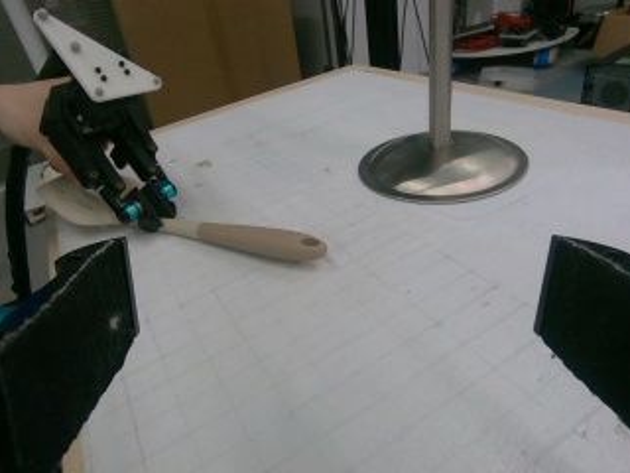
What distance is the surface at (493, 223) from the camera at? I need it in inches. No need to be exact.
12 in
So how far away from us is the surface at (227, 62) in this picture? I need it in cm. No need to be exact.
173 cm
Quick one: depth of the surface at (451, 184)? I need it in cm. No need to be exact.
36 cm
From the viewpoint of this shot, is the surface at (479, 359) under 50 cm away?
Yes
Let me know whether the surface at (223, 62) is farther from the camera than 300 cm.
No
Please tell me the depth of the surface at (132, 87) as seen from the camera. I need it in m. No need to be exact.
0.32 m
